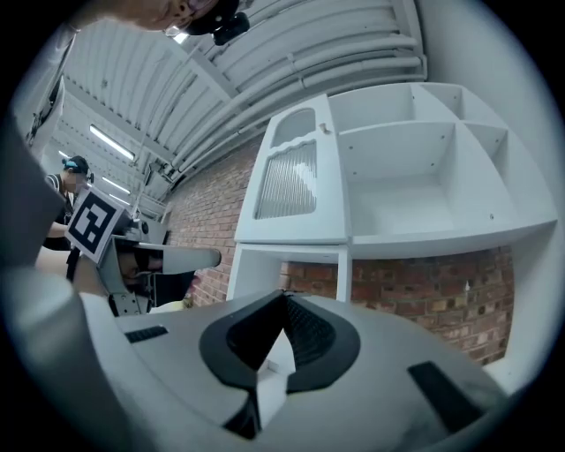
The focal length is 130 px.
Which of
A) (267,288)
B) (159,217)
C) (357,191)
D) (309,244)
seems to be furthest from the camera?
(159,217)

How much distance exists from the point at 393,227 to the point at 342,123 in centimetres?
55.3

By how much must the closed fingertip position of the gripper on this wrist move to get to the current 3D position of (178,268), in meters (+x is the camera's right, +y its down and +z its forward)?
(-0.112, -0.001, 0.017)

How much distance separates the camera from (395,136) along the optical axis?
28.5 cm

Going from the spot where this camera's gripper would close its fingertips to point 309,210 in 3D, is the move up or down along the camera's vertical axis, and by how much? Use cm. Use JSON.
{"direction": "up", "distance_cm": 8.0}

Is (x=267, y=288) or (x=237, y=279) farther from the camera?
(x=267, y=288)

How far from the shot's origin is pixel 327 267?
519 millimetres

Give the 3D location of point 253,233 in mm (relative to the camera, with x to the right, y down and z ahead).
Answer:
(-79, 28, 345)

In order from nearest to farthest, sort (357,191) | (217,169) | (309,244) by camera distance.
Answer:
(309,244)
(357,191)
(217,169)

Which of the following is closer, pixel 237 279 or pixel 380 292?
pixel 237 279

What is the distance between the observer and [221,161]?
1583 millimetres

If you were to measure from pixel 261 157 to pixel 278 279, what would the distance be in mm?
484

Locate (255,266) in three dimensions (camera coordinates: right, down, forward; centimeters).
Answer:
(-9.0, 13.9, 40.9)

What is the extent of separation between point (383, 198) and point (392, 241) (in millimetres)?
342

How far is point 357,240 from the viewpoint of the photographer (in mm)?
225

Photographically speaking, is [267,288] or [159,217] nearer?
[267,288]

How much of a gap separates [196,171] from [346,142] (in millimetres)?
2549

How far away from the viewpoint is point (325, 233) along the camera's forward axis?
247 millimetres

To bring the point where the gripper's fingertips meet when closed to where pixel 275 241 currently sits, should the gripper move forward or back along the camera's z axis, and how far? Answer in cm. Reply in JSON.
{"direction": "forward", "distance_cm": 20.0}

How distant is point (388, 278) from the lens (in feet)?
1.285

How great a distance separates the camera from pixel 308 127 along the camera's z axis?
0.425 metres

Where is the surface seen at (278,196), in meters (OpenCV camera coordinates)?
(-0.014, -0.073, 0.362)

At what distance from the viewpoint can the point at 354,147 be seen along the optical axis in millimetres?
369

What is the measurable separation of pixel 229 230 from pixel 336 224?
0.848 metres

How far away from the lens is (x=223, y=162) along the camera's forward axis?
4.940 feet

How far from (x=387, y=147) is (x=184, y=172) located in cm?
270.8

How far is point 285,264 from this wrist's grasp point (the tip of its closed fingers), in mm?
526
